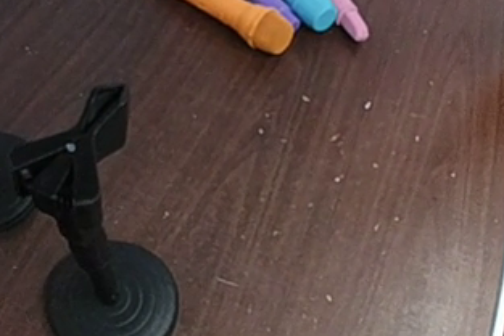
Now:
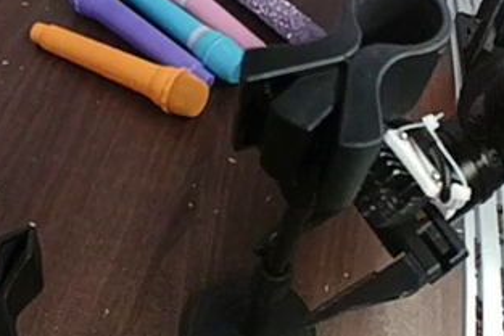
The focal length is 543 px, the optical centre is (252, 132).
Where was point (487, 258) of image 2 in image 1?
out of view
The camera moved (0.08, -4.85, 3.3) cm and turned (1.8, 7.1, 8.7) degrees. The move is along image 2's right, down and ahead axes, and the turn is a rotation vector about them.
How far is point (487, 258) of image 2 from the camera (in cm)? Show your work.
In image 1: out of view, so can't triangulate
Depth by eye ≈ 50.2 cm
